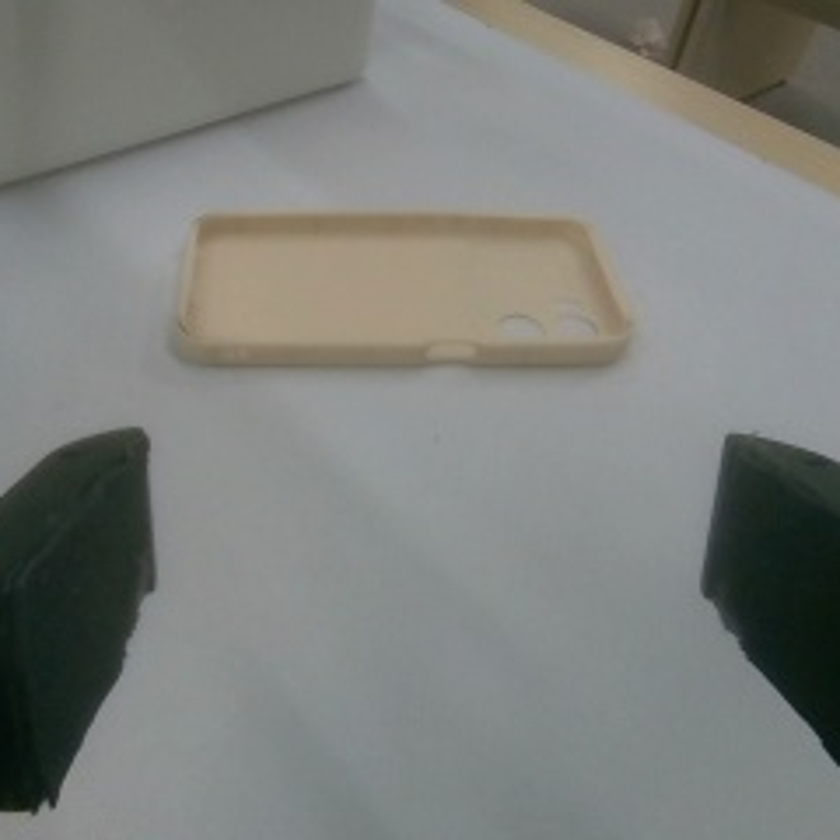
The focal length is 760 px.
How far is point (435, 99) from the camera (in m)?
0.407
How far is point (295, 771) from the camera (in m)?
0.180
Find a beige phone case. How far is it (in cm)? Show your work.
Position in the image: (316, 288)
Endpoints: (183, 288), (617, 288)
Size in pixels = 617 - 183 = 434 px
True size ~ 16.8 cm
Depth = focal length * true size / size in pixels = 760 * 16.8 / 434 = 29.4 cm
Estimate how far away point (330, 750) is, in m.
0.184
